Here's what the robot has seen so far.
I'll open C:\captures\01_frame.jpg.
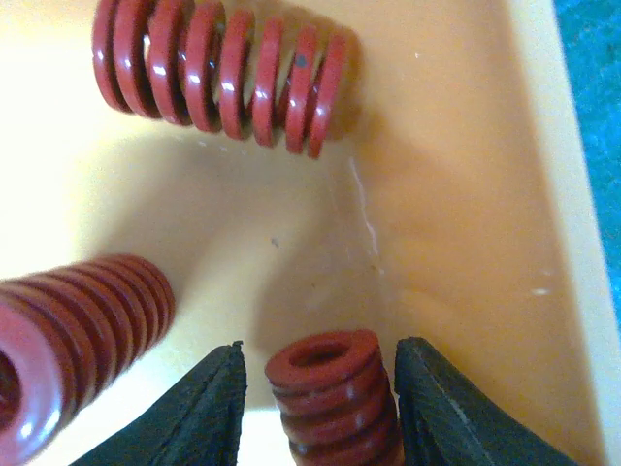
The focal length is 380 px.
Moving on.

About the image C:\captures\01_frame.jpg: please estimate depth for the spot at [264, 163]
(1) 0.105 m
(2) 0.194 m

(1) 0.105 m

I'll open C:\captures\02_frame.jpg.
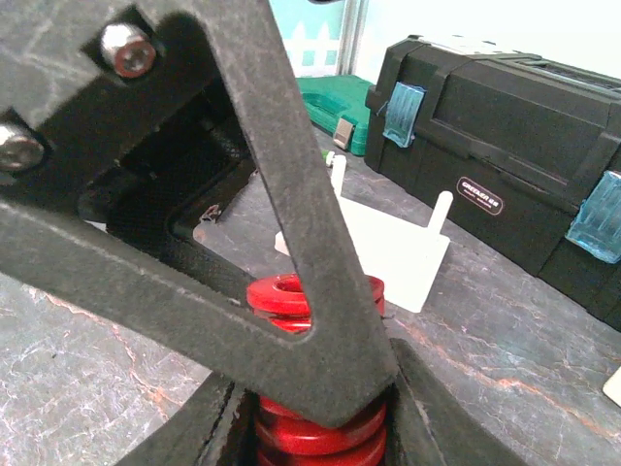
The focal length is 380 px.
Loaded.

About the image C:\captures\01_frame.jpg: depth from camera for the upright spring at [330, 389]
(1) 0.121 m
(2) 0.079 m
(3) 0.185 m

(2) 0.079 m

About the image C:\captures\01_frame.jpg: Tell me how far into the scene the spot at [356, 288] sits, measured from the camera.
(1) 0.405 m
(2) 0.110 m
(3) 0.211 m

(2) 0.110 m

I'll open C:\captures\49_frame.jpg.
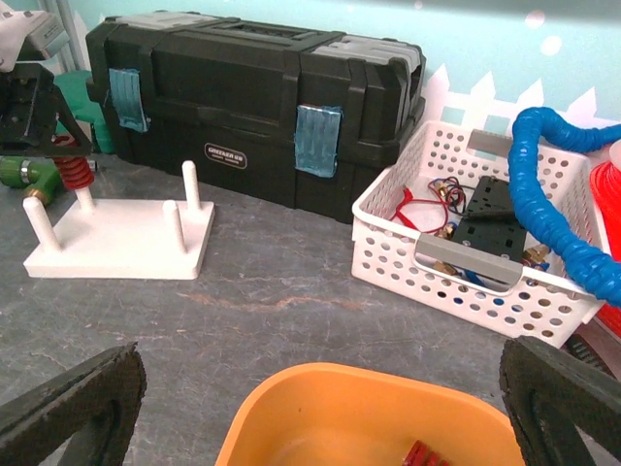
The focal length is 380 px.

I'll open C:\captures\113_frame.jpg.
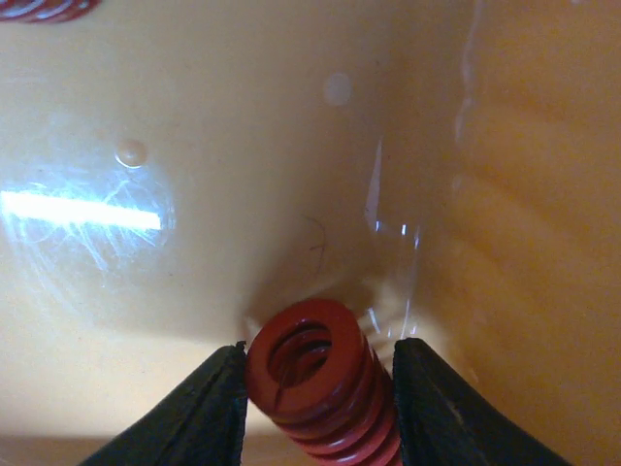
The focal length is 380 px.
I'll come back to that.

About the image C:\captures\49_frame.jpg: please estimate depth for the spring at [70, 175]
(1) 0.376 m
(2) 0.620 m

(1) 0.376 m

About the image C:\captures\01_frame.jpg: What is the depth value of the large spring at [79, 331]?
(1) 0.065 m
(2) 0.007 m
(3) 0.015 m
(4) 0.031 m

(1) 0.065 m

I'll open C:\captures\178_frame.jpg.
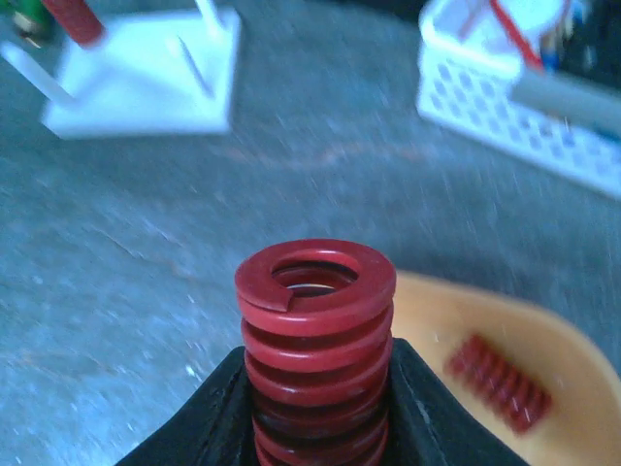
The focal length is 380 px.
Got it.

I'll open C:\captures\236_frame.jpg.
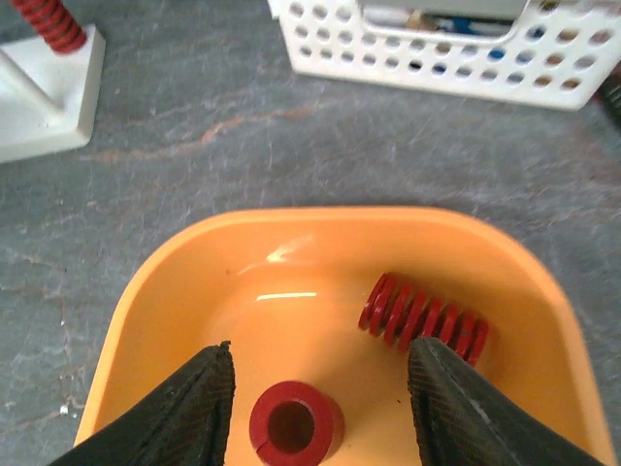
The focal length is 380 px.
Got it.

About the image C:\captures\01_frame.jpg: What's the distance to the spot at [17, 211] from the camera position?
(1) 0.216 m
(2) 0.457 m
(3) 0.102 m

(3) 0.102 m

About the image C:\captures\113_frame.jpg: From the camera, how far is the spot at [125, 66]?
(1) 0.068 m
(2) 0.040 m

(1) 0.068 m

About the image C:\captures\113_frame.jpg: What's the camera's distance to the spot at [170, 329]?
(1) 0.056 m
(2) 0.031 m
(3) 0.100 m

(3) 0.100 m

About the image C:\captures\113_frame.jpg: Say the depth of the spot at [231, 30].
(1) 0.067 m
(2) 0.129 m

(1) 0.067 m

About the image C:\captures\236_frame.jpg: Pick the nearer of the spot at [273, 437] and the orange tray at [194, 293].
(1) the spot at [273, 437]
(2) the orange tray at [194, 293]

(1) the spot at [273, 437]

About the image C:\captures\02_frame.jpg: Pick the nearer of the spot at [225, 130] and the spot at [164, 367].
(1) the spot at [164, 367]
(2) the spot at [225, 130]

(2) the spot at [225, 130]

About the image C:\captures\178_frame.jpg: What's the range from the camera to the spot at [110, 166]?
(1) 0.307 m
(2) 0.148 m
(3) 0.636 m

(1) 0.307 m

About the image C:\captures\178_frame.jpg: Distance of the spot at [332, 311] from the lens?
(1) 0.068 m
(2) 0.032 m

(1) 0.068 m

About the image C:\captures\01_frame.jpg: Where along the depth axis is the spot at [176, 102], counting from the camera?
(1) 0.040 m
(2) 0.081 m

(2) 0.081 m

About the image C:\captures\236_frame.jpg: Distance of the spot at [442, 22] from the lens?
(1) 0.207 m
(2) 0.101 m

(1) 0.207 m

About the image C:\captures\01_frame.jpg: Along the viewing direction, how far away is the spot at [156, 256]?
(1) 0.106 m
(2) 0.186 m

(1) 0.106 m

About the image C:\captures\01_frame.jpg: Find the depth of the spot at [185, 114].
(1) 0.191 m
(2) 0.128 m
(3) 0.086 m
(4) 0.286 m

(3) 0.086 m

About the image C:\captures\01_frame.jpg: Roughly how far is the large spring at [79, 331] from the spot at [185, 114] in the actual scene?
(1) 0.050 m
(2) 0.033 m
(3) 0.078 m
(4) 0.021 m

(1) 0.050 m

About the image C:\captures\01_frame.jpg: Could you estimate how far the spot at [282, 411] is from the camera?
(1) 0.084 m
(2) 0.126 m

(1) 0.084 m

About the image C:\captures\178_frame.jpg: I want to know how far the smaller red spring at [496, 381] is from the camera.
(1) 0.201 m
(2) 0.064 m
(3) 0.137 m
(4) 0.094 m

(1) 0.201 m

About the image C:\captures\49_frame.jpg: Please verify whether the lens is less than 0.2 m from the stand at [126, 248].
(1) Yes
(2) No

(2) No

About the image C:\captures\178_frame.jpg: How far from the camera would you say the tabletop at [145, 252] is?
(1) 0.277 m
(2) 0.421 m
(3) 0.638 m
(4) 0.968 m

(1) 0.277 m

